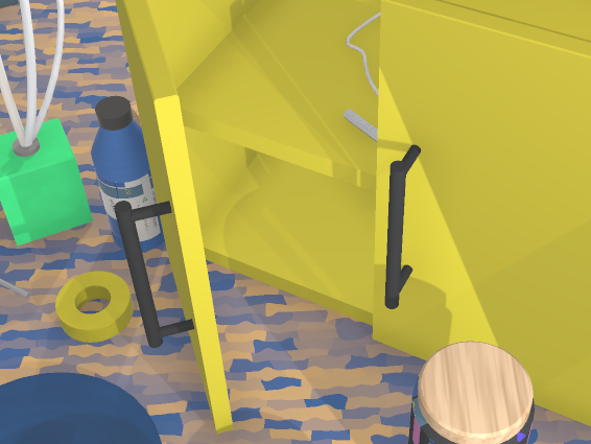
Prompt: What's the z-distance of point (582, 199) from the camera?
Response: 641 mm

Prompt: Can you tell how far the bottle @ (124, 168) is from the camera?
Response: 872 mm

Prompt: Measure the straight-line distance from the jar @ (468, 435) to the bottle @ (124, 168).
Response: 394 mm

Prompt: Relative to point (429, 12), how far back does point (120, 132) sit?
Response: 261 mm

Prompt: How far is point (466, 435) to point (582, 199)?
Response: 169 mm

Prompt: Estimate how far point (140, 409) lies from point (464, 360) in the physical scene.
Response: 286 mm

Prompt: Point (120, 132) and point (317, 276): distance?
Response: 215 mm

